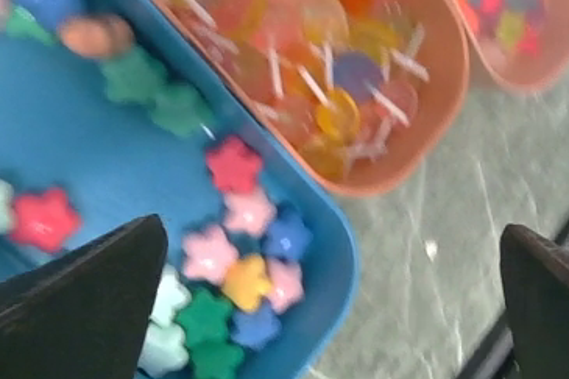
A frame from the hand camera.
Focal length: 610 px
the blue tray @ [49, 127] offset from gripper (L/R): Left 0.107 m.
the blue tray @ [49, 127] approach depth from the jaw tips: 0.069 m.
